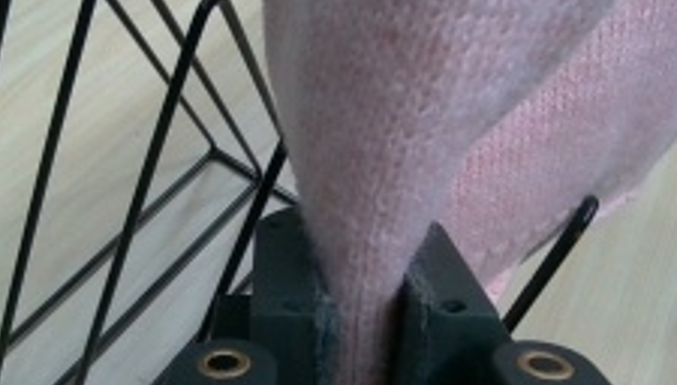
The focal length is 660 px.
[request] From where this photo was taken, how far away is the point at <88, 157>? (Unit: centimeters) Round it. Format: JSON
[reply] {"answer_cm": 34}
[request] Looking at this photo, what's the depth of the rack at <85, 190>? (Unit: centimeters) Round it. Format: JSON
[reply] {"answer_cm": 33}
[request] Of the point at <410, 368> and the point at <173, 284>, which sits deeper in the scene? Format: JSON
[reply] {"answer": "point at <173, 284>"}
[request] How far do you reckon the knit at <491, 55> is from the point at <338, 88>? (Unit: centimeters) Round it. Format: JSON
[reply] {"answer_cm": 2}
